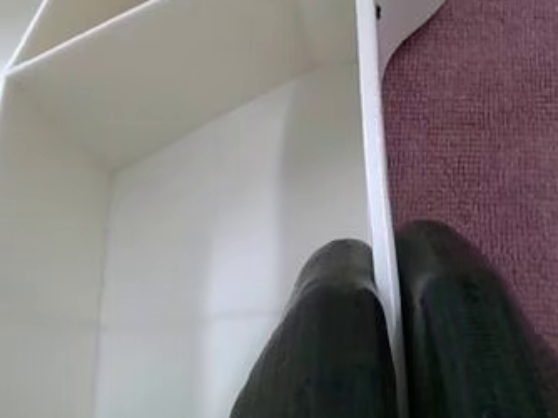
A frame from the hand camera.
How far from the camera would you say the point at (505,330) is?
Its depth is about 2.6 in.
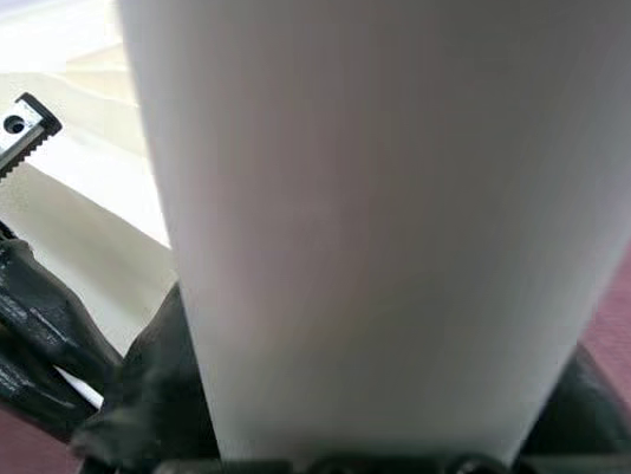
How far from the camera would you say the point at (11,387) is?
Its depth is about 5.6 in.
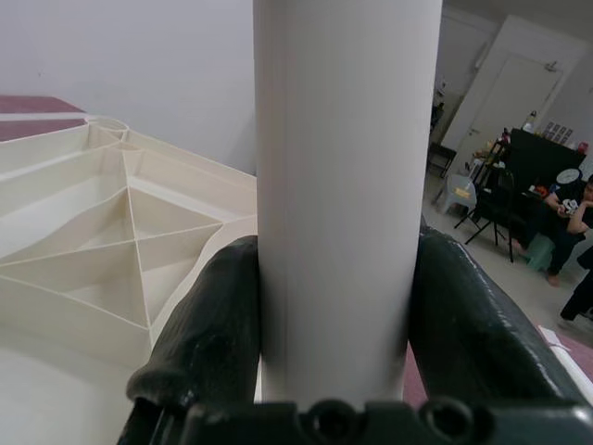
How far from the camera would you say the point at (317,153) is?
Its depth is about 2.6 in.
